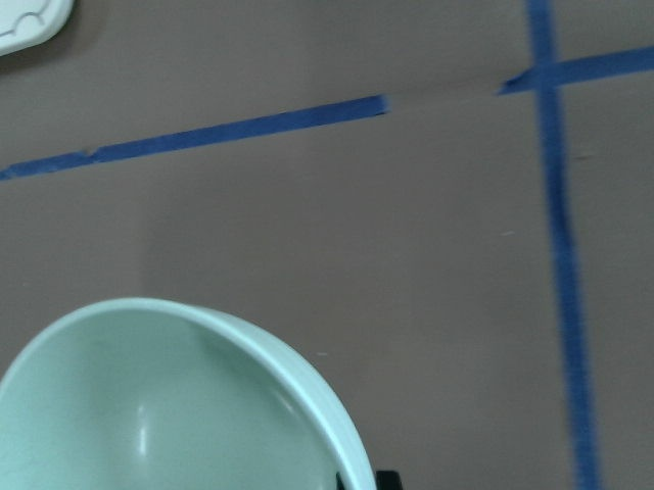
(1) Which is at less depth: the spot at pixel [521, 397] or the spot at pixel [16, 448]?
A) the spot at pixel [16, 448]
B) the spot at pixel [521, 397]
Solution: A) the spot at pixel [16, 448]
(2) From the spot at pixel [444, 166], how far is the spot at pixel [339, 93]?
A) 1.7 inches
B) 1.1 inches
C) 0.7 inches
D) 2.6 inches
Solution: D) 2.6 inches
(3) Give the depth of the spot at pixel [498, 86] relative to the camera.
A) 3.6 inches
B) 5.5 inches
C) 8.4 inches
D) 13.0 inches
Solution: C) 8.4 inches
